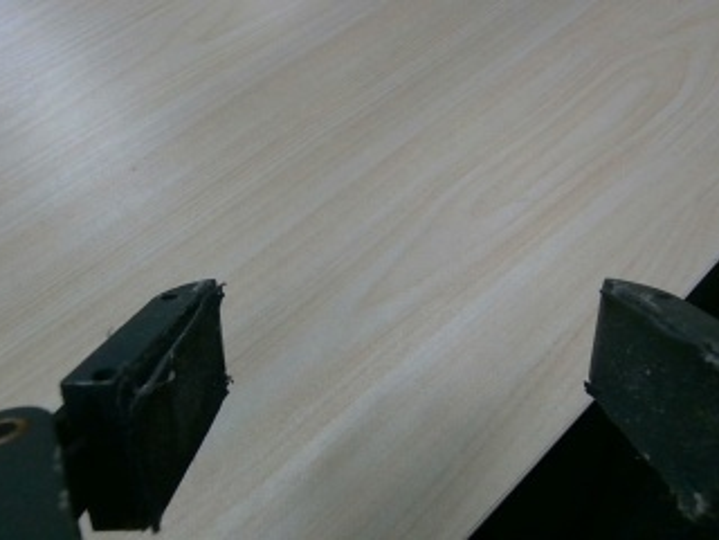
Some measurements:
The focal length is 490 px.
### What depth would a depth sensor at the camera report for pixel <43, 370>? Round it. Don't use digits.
six inches

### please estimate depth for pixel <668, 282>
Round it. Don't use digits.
five inches

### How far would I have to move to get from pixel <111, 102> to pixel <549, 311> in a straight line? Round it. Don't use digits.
eight inches

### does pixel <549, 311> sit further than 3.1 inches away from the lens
yes

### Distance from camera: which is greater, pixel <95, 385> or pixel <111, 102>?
pixel <111, 102>

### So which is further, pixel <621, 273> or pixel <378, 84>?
pixel <378, 84>

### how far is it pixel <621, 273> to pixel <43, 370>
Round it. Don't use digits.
seven inches

